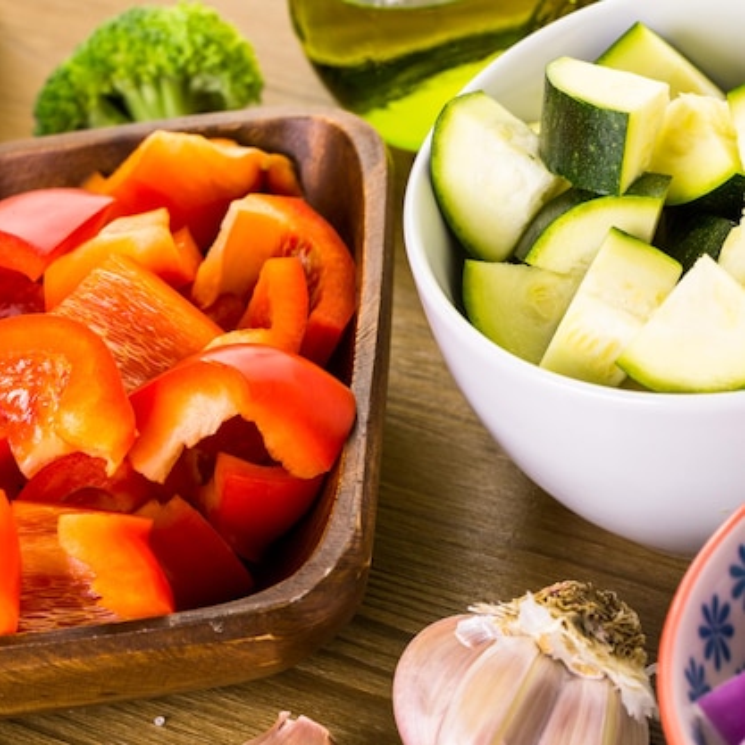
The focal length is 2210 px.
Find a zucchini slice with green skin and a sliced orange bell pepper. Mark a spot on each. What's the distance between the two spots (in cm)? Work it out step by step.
Zucchini slice with green skin: pixel (486, 174), depth ≈ 52.9 cm
Sliced orange bell pepper: pixel (249, 395), depth ≈ 51.1 cm
Gap across the image ≈ 7.8 cm
Depth gap = 52.9 - 51.1 = 1.8 cm
Distance = sqrt(gap across the image^2 + depth gap^2) = sqrt(7.8^2 + 1.8^2) = 8.0 cm
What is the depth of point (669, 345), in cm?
48.4
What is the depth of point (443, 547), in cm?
56.3
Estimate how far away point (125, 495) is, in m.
0.532
